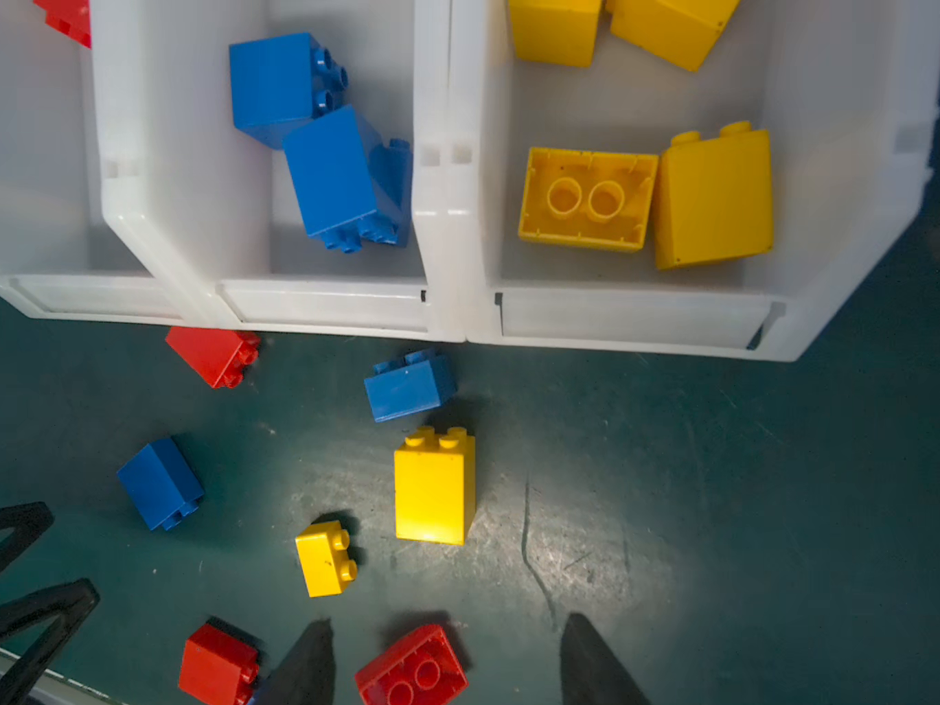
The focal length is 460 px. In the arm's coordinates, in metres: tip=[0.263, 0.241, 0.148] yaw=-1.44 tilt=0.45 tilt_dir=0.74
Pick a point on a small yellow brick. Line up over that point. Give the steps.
Small yellow brick: pixel (432, 458)
Going straight down, the gripper lands at: (505, 468)
Gap right in the picture ≈ -0.028 m
Gap up in the picture ≈ 0.011 m
Picture right, in the arm's axes = (cos(yaw), sin(yaw)) = (cos(-1.44), sin(-1.44)) = (0.130, -0.991)
Picture up, in the arm's axes = (-sin(yaw), cos(yaw)) = (0.991, 0.130)
Move = gap right × picture right + gap up × picture up = -0.028 × (0.130, -0.991) + 0.011 × (0.991, 0.130) = (0.007, 0.029) m
Goal = tip + move = (0.263, 0.241) + (0.007, 0.029) = (0.270, 0.270) m
Distance to move = √(0.007² + 0.029²) = 0.030 m
Lined up already (within 0.02 m)? 0.030 ≥ 0.02, so no
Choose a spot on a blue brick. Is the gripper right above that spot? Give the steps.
Blue brick: pixel (285, 75)
Going straight down, the gripper lands at: (505, 468)
Gap right in the picture ≈ -0.089 m
Gap up in the picture ≈ 0.163 m
Picture right, in the arm's axes = (cos(yaw), sin(yaw)) = (cos(-1.44), sin(-1.44)) = (0.130, -0.991)
Picture up, in the arm's axes = (-sin(yaw), cos(yaw)) = (0.991, 0.130)
Move = gap right × picture right + gap up × picture up = -0.089 × (0.130, -0.991) + 0.163 × (0.991, 0.130) = (0.150, 0.109) m
Goal = tip + move = (0.263, 0.241) + (0.150, 0.109) = (0.413, 0.350) m
Distance to move = √(0.150² + 0.109²) = 0.185 m
Lined up (within 0.02 m)? 0.185 ≥ 0.02, so no
